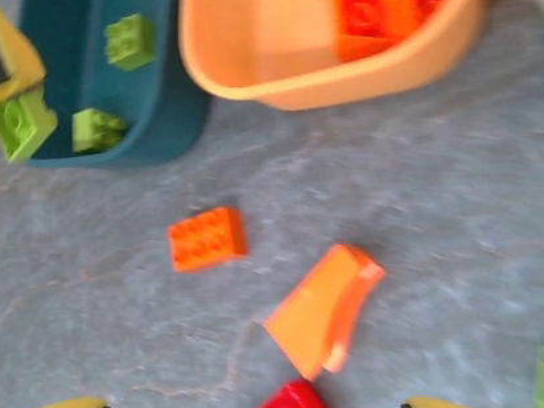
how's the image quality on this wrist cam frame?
Soft and a bit blurry
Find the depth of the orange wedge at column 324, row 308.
It's 267 mm away.
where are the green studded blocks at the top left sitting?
They're in the dark teal container.
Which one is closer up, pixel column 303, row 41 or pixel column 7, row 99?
That would be pixel column 7, row 99.
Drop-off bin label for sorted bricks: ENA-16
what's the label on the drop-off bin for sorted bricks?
ENA-16
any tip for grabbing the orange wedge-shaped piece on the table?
Grip it across its narrow sides so the slanted face doesn't slip out of the jaws.
